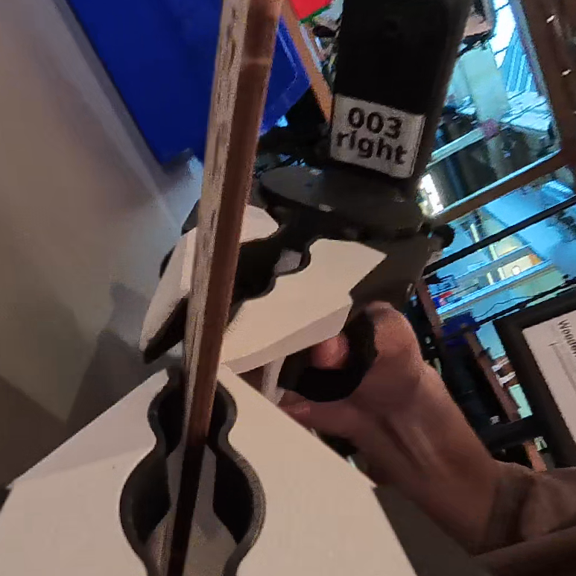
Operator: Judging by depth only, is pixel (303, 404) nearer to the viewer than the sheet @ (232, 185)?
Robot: no
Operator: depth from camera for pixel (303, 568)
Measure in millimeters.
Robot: The camera is 76 mm from pixel (303, 568).
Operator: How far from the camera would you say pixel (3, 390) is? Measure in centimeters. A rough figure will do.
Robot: Approximately 17 cm.
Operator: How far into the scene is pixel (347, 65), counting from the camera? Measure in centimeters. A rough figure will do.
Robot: 28 cm, roughly.
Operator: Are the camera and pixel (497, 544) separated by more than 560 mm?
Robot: no
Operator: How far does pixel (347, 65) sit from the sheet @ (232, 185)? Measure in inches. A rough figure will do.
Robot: About 8 in.
